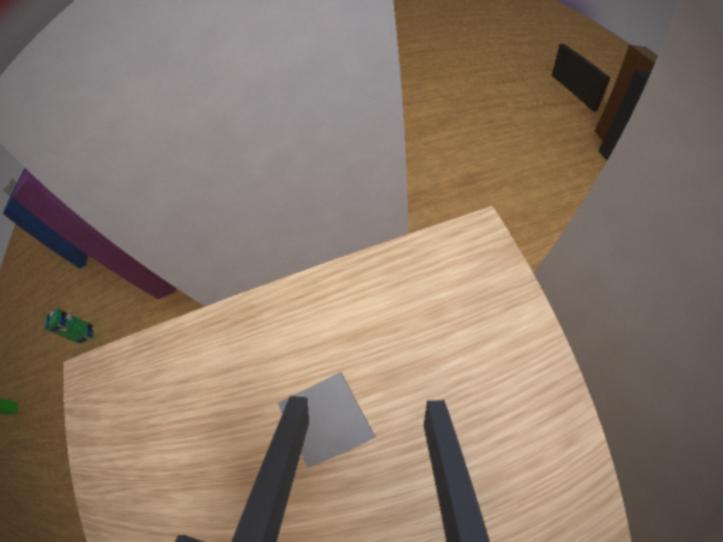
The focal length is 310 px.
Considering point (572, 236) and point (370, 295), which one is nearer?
point (370, 295)

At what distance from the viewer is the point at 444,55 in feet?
6.99

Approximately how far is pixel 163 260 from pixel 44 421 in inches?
82.18

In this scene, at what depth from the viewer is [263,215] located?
741mm

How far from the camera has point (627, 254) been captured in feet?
1.27

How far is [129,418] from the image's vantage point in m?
0.31

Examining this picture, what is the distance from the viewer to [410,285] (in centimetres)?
33.7

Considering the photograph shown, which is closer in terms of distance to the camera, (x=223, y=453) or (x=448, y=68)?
(x=223, y=453)

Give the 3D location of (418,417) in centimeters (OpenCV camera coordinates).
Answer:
(5.5, 14.1, 27.6)

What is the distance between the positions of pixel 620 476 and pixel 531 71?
8.893 ft

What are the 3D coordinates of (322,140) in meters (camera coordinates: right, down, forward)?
(-0.080, -0.270, 0.605)

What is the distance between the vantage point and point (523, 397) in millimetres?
266

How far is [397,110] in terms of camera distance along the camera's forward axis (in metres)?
0.59

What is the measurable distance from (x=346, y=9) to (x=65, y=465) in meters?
2.59

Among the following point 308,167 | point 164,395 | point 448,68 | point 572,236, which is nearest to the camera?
point 164,395

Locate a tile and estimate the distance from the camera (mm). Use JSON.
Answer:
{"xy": [332, 421], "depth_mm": 279}

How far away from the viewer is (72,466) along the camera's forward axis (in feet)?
0.90

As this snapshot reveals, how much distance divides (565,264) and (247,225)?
759 mm
